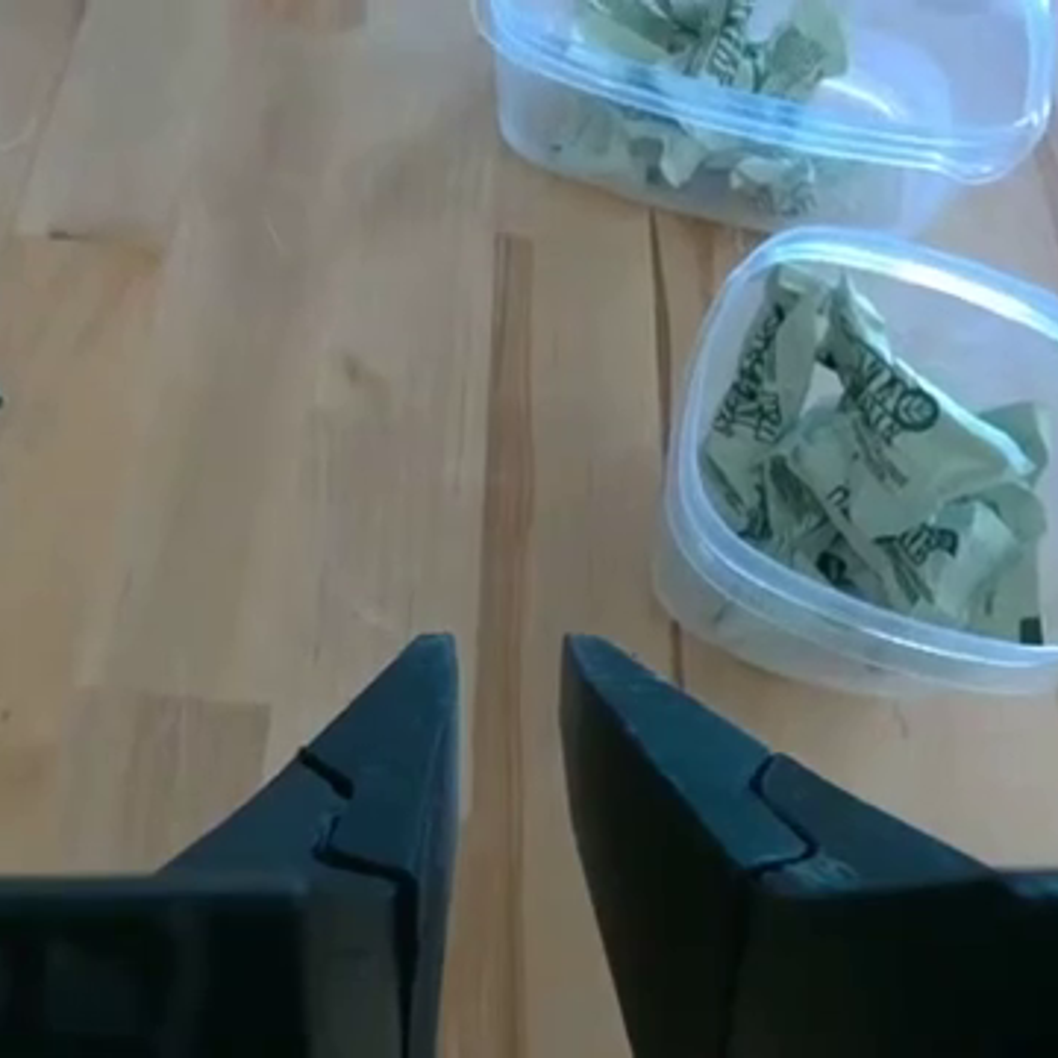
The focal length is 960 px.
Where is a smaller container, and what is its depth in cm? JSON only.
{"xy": [994, 339], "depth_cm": 19.2}
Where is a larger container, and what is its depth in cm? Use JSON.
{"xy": [918, 127], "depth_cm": 22.9}
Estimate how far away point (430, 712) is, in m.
0.08
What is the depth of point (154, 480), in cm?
22.7
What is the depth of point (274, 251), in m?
0.26
